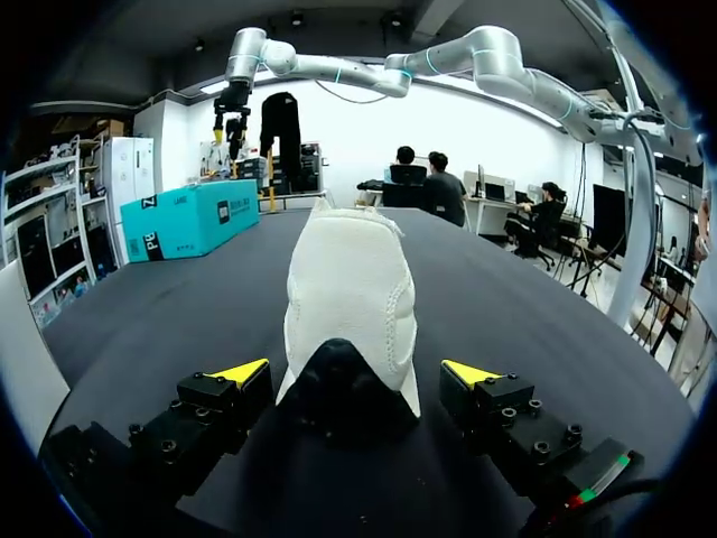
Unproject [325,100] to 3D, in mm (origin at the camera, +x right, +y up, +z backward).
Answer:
(-428, 2408, -2606)

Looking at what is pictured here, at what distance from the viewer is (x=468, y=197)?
8.898 feet

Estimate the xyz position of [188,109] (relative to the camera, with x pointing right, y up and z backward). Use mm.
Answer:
(-2760, 2723, -2417)

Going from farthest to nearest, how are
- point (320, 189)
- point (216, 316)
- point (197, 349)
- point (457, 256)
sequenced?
1. point (320, 189)
2. point (457, 256)
3. point (216, 316)
4. point (197, 349)

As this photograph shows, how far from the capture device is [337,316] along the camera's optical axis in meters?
0.106

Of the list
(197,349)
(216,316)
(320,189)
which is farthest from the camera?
(320,189)

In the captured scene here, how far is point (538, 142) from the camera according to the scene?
272.6cm

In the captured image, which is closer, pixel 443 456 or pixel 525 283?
pixel 443 456

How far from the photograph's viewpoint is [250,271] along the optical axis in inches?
13.88

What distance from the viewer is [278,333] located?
0.212 metres

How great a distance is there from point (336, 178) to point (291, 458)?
329.9 cm

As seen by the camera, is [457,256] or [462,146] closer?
[457,256]

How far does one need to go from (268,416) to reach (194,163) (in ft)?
13.321

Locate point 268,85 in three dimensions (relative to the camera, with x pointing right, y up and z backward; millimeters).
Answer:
(-1279, 2741, -2442)

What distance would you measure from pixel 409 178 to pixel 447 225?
1.117 meters

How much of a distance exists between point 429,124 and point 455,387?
3598mm

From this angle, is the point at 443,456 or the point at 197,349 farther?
the point at 197,349

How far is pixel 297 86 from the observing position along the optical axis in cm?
249.3

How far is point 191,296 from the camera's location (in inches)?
10.69

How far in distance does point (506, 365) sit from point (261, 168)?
3.025 metres

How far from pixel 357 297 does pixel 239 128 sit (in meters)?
0.768

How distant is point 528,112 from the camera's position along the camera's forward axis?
2401mm

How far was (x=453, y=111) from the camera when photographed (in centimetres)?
266.9
